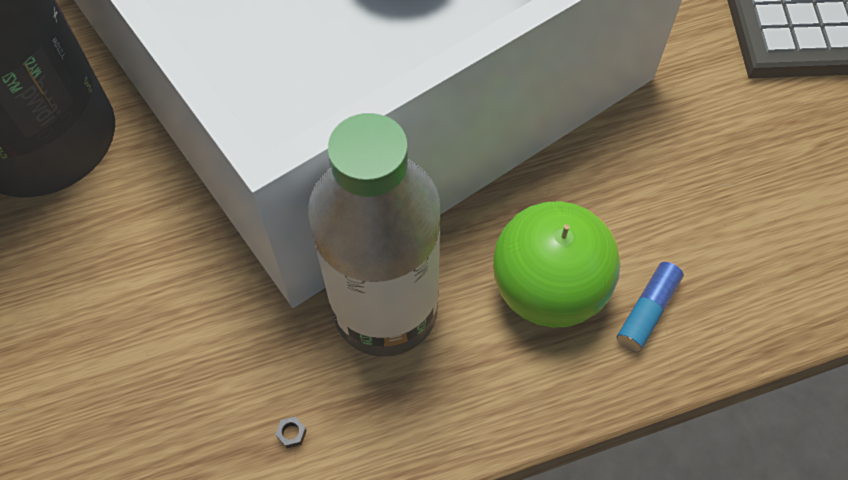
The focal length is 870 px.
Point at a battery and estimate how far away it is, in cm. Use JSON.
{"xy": [650, 306], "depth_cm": 45.0}
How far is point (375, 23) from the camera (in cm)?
55.4
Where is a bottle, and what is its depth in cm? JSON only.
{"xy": [377, 237], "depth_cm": 35.0}
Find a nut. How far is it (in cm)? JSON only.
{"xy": [287, 424], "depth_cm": 43.2}
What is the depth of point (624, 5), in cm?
43.9
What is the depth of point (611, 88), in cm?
50.7
